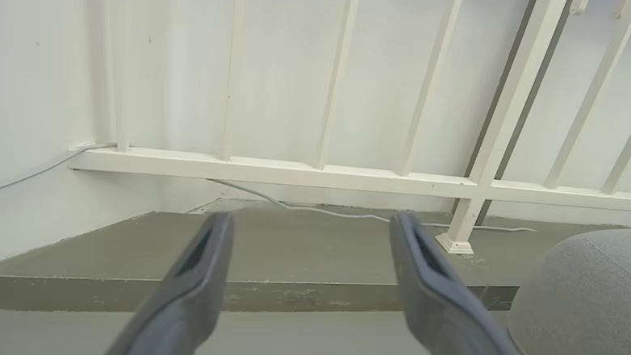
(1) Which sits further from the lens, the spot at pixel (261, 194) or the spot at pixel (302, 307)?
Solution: spot at pixel (261, 194)
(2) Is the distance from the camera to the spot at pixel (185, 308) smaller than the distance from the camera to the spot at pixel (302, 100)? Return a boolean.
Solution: True
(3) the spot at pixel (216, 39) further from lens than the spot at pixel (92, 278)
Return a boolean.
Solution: True
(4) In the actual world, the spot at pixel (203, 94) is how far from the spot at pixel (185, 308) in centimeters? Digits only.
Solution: 88.3
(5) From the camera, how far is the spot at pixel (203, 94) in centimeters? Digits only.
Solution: 90.0
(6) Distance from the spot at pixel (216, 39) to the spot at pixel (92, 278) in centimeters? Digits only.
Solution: 55.3
